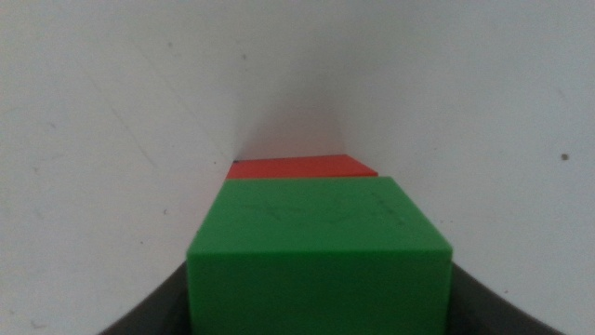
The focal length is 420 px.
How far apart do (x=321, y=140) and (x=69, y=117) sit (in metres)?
0.102

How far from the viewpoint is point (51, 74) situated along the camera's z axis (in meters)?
0.166

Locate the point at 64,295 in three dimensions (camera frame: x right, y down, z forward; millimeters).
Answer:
(-101, 53, 179)

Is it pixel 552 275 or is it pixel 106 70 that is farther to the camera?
pixel 552 275

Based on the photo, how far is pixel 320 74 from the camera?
0.173 meters

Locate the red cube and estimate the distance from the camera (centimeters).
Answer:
(299,167), 16.7 centimeters

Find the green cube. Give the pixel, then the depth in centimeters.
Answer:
(320, 251), 7.9 centimeters

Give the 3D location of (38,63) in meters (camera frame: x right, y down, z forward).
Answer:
(-0.103, -0.041, 0.165)

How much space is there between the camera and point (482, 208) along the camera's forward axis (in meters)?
0.186

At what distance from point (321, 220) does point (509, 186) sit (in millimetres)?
125

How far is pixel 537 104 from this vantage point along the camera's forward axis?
18.0 centimetres

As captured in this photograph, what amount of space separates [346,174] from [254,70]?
5.6cm

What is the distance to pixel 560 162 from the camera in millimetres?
185

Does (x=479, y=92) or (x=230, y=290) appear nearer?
(x=230, y=290)

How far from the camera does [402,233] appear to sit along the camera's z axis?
90 millimetres

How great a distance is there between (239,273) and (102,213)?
0.394 ft

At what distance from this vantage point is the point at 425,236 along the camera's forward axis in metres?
0.089

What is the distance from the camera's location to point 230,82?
17.1 centimetres
